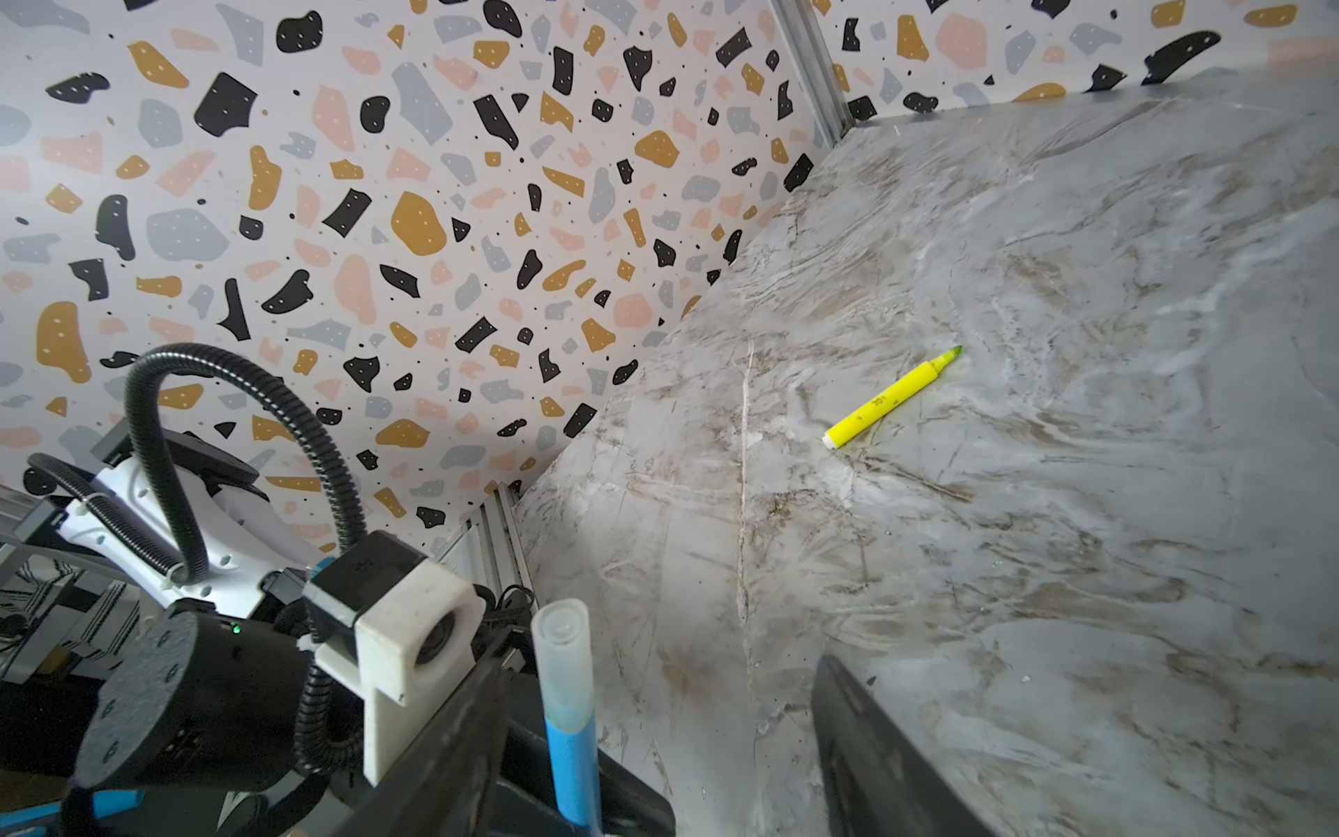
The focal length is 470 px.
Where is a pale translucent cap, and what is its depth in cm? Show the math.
Pixel: (560, 629)
Endpoints: (558, 600), (568, 733)
Size in the image = sqrt((568 - 558)^2 + (733 - 600)^2) = 133 px
Actual size ≈ 3.8 cm
Distance from the camera = focal length * actual size / size in the image = 470 * 3.8 / 133 = 13.4 cm
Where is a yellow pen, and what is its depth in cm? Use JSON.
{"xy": [876, 408], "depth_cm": 37.7}
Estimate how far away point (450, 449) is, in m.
0.666
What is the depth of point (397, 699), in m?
0.151
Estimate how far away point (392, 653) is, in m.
0.144
